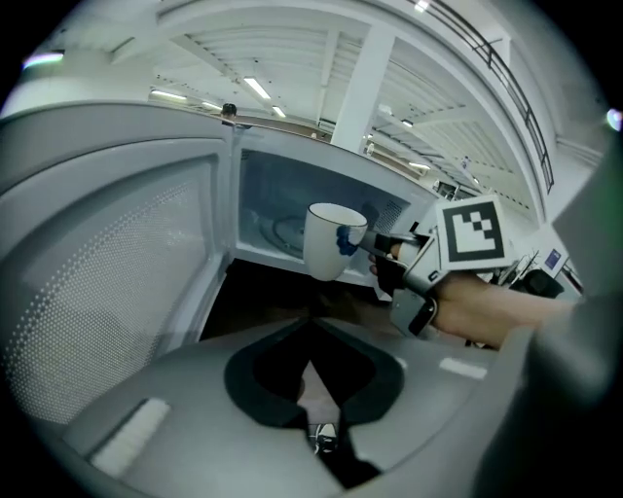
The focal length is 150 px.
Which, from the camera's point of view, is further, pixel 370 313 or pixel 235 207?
pixel 370 313

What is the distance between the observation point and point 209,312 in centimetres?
18.4

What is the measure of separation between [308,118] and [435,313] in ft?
20.346

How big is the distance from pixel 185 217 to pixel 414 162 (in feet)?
22.300

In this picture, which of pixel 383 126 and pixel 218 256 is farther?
pixel 383 126

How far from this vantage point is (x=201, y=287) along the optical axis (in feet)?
0.541

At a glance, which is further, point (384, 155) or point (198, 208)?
point (384, 155)

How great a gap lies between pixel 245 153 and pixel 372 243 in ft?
0.721

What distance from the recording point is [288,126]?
4.629m

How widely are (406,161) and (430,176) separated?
1172mm

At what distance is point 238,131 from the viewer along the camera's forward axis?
14.6 cm

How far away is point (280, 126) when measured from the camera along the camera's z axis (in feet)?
15.159

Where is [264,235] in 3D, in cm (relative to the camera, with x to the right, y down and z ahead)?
(-9.7, -3.0, 30.4)

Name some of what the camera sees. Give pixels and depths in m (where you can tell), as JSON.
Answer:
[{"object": "cup", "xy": [331, 240], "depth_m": 0.179}, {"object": "door", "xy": [108, 273]}]

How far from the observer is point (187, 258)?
140 millimetres

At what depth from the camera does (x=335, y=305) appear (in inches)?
10.60

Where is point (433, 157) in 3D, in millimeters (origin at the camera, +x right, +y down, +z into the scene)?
(1453, -1094, 1251)

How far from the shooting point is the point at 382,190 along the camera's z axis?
0.644 feet
